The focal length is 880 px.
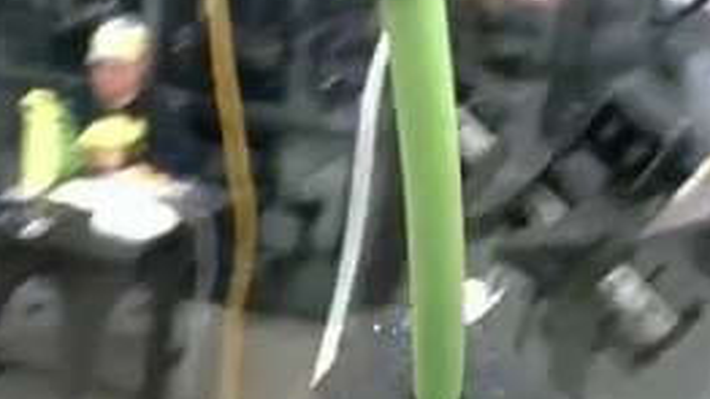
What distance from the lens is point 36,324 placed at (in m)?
3.132

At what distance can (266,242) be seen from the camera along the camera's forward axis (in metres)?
3.683

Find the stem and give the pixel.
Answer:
(418, 185)

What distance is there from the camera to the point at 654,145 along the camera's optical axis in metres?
0.452

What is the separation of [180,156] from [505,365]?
3.065m

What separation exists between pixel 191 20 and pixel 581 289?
317.0 cm

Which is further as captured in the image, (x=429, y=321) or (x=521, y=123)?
(x=521, y=123)

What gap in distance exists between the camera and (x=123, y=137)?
9.493ft

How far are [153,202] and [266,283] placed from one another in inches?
58.47

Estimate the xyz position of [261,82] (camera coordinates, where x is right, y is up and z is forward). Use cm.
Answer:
(-38.2, 47.2, 355.6)

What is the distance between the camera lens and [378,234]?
110.8 cm

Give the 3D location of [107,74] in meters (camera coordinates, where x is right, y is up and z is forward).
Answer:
(-0.853, 0.428, 2.994)

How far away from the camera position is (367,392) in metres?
0.079

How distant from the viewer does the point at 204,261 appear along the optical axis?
2265 millimetres

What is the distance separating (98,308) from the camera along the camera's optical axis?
98.27 inches

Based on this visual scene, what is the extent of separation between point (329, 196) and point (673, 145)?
10.508 ft
